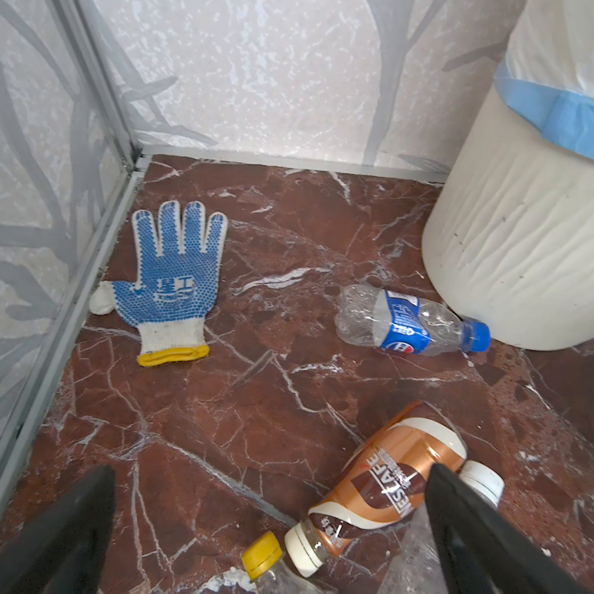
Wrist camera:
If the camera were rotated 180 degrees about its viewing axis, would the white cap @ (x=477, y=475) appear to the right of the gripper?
no

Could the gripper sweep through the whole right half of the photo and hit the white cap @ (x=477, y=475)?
yes

